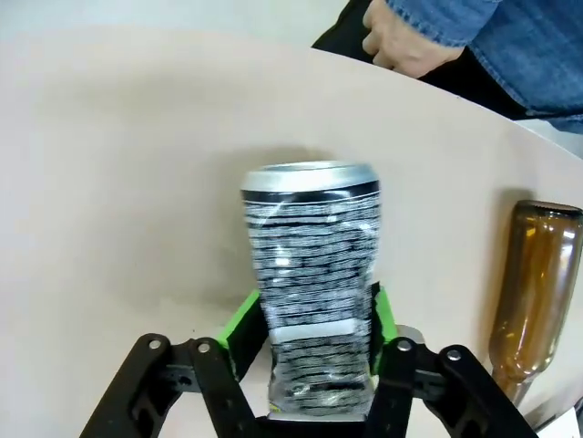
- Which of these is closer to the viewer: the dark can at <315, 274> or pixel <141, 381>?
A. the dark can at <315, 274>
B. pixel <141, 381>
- B
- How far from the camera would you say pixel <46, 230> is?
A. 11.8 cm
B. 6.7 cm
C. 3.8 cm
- A
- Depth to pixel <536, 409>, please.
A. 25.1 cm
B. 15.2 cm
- A
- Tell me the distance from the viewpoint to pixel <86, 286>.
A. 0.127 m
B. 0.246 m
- A
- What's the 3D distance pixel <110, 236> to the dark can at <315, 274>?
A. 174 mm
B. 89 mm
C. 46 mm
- B
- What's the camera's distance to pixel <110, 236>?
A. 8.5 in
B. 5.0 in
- B
